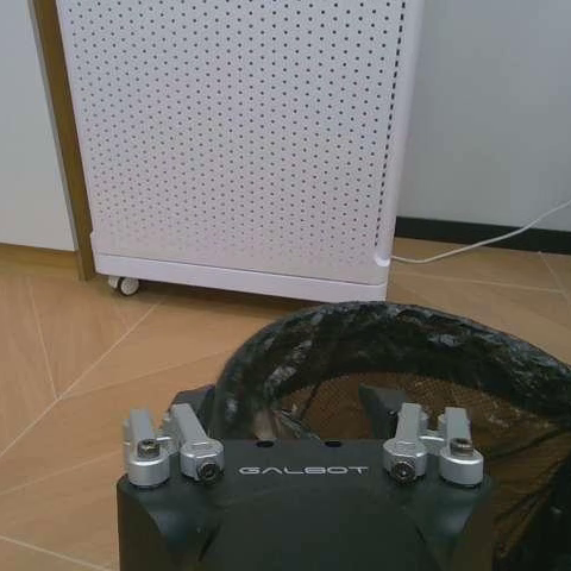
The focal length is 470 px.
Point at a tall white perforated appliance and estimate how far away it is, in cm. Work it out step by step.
Pixel: (243, 124)
Edges: (81, 150), (402, 150)
Size in pixels = 402 - 81 = 321 px
Real size ≈ 54.0 cm
Depth = focal length × real size / size in pixels = 470 × 54.0 / 321 = 79.1 cm
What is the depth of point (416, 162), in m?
1.189
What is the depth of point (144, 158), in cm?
79.2
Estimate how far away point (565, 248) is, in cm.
116.1
